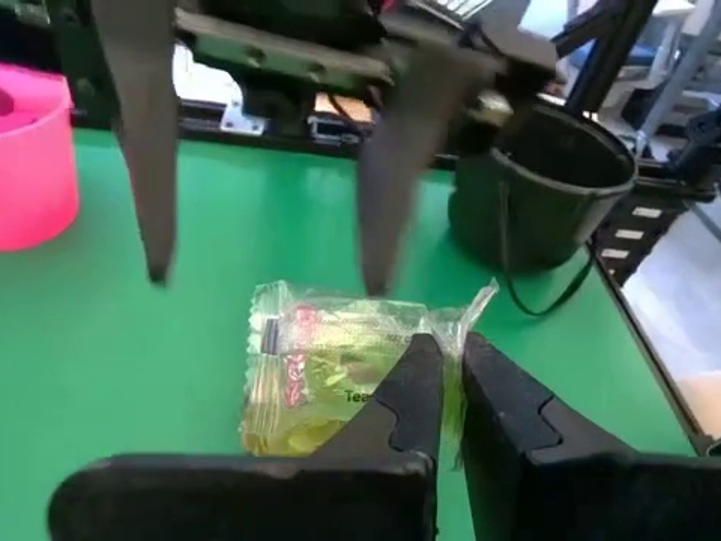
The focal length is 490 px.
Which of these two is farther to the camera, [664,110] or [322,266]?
[664,110]

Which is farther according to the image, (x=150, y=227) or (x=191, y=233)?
(x=191, y=233)

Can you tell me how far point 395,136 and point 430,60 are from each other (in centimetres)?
2.4

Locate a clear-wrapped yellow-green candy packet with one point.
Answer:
[332,377]

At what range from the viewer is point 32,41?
6.10 inches

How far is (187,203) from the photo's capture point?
20.32 inches

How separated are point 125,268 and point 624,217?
67.4 cm

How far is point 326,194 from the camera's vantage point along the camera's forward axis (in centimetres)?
56.9

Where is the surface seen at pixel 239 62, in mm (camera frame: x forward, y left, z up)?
(154, 38, 65)

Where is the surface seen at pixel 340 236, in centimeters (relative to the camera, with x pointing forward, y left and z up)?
(52.1, 2.1, 3.6)

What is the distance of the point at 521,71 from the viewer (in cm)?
15.8

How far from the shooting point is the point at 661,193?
2.288 ft

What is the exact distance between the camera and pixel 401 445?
0.199 ft

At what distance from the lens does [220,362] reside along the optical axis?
388 mm

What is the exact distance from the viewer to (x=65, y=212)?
1.497 ft

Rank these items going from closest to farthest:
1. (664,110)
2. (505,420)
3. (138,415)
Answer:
(505,420) < (138,415) < (664,110)

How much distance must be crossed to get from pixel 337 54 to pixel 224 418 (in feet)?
0.918

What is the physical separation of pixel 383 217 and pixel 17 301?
1.252ft
